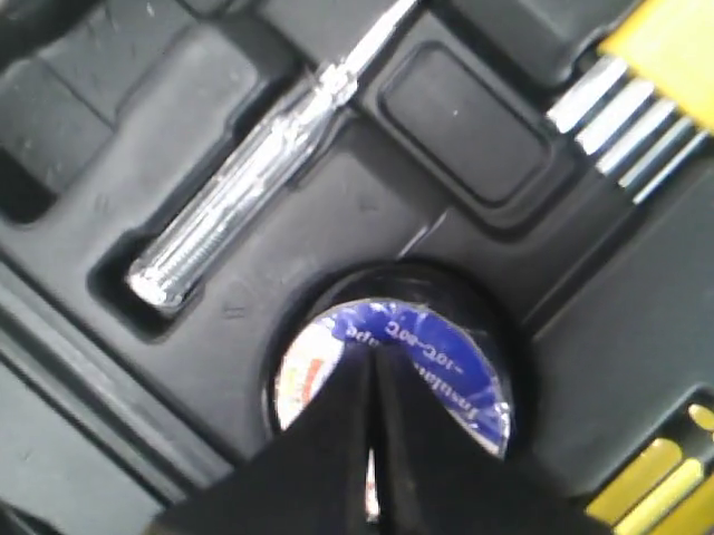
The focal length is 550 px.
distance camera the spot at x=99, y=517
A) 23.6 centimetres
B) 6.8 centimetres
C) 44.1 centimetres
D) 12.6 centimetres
D) 12.6 centimetres
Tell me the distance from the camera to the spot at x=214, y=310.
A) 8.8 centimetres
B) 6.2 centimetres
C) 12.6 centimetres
C) 12.6 centimetres
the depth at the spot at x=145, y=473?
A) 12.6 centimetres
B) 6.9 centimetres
A) 12.6 centimetres
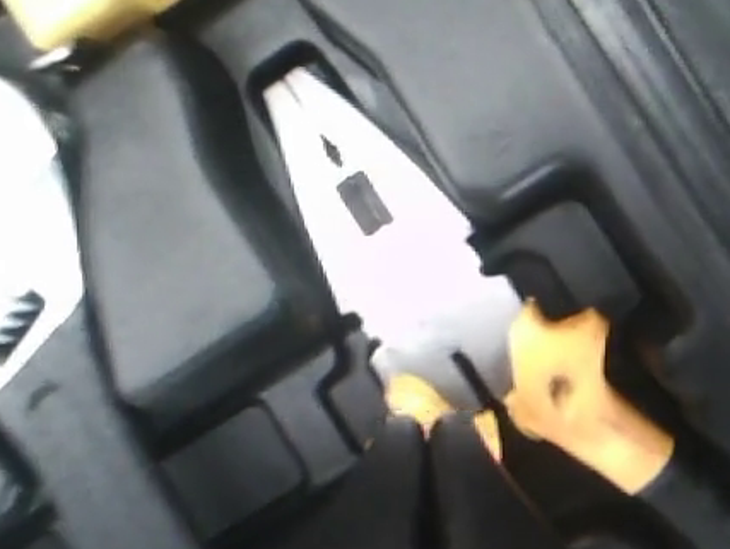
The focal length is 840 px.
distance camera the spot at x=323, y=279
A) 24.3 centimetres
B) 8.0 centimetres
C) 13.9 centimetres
C) 13.9 centimetres
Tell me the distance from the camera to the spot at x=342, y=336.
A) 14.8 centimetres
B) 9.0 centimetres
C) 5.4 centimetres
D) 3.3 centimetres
A) 14.8 centimetres
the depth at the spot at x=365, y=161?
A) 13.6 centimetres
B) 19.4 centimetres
A) 13.6 centimetres
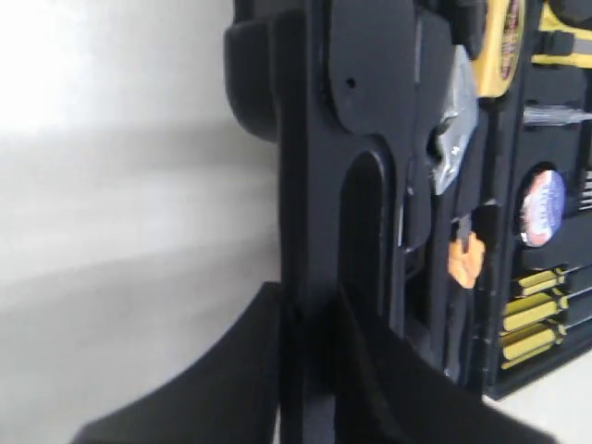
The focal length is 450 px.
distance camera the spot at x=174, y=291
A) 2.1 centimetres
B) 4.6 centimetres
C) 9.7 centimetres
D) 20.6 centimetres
D) 20.6 centimetres
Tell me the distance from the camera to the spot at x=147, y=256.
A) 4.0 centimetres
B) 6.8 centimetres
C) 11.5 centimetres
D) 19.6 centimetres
D) 19.6 centimetres
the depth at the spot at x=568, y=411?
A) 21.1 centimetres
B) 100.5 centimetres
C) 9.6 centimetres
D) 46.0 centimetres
D) 46.0 centimetres
